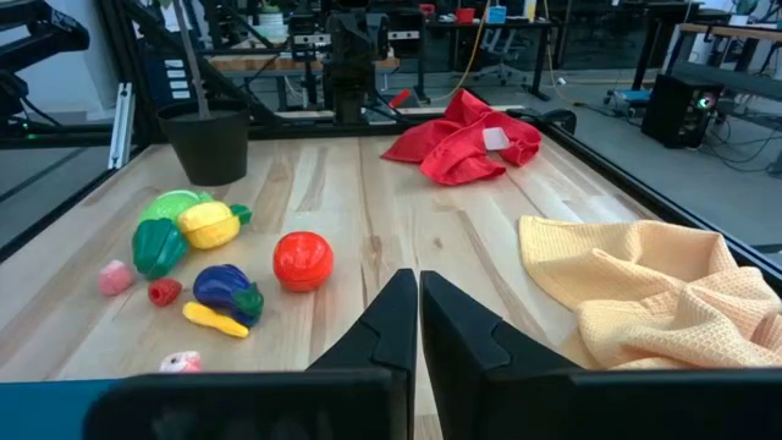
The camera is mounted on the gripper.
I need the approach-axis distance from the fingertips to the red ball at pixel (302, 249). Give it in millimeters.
Approx. 224mm.
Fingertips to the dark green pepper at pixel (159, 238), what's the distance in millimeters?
Approx. 341mm.
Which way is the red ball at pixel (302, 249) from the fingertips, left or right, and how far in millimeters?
Left by 86mm.
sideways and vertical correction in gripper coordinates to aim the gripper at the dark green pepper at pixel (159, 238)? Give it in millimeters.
Left by 222mm, down by 92mm.
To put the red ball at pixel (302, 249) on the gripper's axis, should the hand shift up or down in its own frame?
Down.
